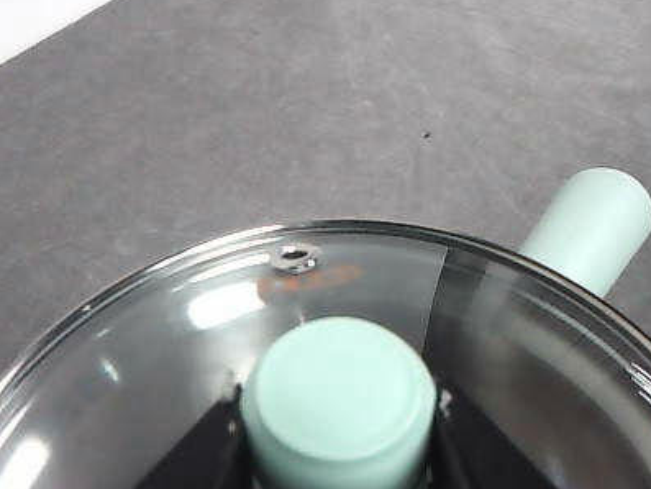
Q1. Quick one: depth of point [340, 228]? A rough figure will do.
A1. 8 in

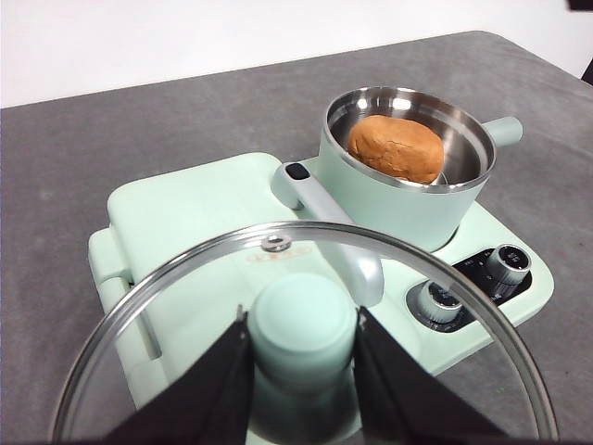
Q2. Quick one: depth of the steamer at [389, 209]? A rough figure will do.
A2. 14 in

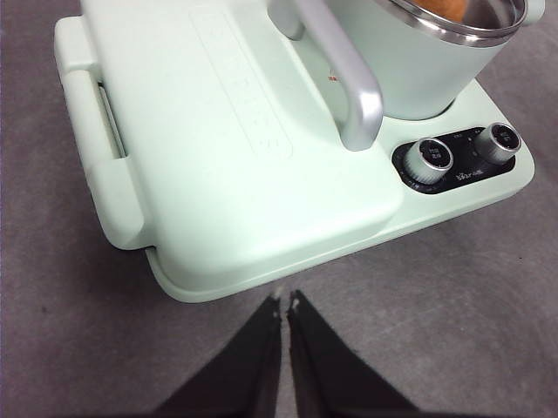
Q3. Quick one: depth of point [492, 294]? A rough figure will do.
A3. 14 in

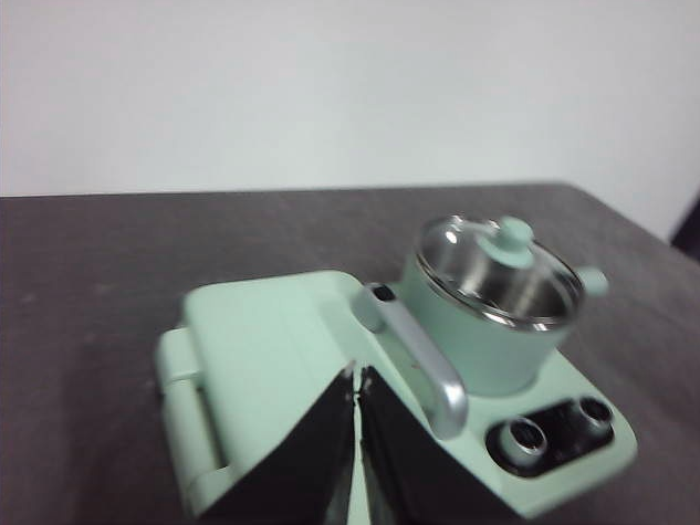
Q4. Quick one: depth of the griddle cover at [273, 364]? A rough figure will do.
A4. 15 in

